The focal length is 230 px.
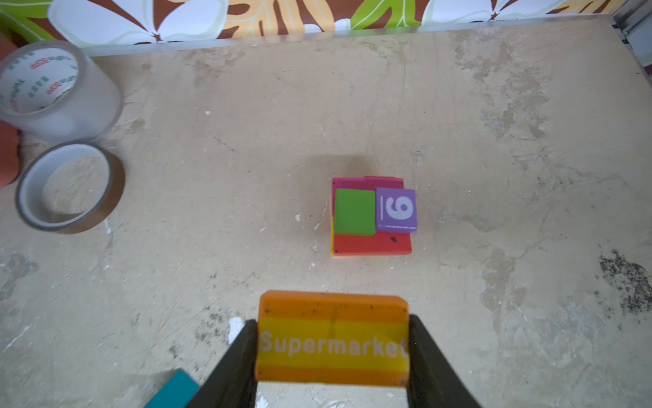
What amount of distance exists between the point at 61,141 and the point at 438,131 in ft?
1.388

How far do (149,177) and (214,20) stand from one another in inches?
8.78

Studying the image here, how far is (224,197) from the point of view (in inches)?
9.71

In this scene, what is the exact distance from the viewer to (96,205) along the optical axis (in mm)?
225

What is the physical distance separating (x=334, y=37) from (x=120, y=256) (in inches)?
13.95

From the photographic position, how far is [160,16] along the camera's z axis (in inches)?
11.97

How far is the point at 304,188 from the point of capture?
252mm

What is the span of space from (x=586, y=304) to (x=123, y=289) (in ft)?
1.472

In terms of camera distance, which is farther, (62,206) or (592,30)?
(592,30)

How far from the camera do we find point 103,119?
0.840 feet

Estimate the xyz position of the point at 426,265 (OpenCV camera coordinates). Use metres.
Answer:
(0.101, 0.059, 0.232)

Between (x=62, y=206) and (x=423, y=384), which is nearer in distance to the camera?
(x=423, y=384)

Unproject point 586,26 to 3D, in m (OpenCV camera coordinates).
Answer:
(0.383, -0.242, 0.337)

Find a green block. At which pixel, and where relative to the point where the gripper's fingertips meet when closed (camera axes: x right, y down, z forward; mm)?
[354,211], offset (22, -44, 75)

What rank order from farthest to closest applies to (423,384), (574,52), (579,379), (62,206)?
(574,52) > (62,206) > (579,379) > (423,384)

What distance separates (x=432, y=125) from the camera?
0.917 feet

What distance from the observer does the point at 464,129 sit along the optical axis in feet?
0.917

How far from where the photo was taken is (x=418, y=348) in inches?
2.83
